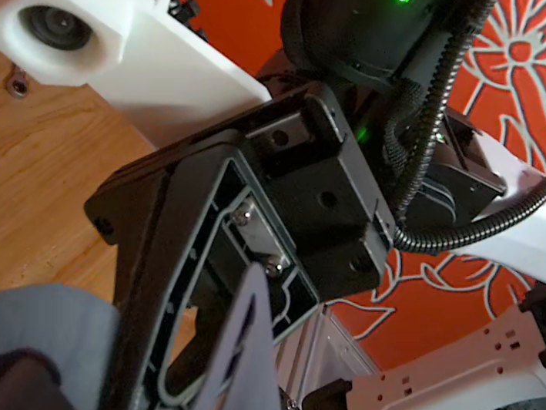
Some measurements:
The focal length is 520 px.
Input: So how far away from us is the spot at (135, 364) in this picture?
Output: ~13.3 centimeters
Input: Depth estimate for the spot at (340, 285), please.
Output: ~19.5 centimeters
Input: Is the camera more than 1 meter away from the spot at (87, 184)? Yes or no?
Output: no
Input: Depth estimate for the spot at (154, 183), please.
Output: ~17.7 centimeters
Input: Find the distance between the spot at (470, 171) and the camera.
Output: ~28.2 centimeters
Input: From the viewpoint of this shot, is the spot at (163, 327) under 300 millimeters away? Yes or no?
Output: yes
